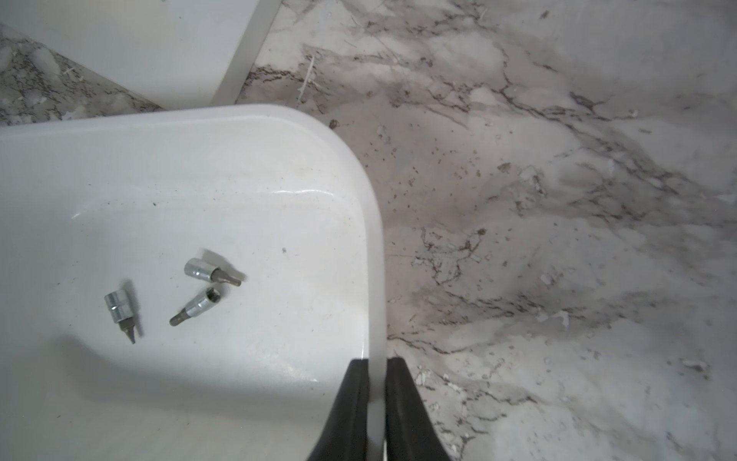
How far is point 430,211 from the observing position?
0.15 m

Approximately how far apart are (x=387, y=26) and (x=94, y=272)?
24.6 centimetres

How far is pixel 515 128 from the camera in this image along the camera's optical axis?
14.4 cm

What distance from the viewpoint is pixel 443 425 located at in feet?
0.46

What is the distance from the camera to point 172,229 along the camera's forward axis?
16.7 centimetres

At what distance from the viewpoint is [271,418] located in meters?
0.15

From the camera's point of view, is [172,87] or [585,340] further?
[172,87]

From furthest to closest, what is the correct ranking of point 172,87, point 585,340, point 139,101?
point 139,101
point 172,87
point 585,340

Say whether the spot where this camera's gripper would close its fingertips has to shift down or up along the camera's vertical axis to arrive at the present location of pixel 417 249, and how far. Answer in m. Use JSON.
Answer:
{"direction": "up", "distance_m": 0.039}

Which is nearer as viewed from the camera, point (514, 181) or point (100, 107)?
point (514, 181)

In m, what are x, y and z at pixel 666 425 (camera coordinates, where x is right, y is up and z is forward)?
(0.143, -0.089, 0.124)

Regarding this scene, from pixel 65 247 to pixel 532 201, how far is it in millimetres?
308

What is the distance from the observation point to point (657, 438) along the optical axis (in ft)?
0.41

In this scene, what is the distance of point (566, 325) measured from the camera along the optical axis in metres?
0.13

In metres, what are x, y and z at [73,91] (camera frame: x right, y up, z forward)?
(-0.221, 0.095, 0.192)

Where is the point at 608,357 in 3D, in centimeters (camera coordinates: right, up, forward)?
(12.0, -6.0, 13.0)

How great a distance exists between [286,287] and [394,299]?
64mm

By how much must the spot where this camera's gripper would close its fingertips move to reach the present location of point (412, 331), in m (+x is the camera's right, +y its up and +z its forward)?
(0.023, -0.003, 0.050)

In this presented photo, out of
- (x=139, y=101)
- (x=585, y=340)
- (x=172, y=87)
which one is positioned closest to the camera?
(x=585, y=340)

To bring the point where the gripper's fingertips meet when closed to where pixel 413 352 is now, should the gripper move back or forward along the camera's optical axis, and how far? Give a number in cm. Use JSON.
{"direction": "forward", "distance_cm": 4.9}

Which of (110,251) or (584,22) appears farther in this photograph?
(110,251)

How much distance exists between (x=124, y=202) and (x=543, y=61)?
0.27m

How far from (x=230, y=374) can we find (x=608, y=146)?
0.25 metres

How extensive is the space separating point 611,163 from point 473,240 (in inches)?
3.15

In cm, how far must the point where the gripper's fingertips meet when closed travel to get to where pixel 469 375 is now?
7.3

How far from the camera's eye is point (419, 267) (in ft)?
0.48

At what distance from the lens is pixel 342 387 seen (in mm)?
80
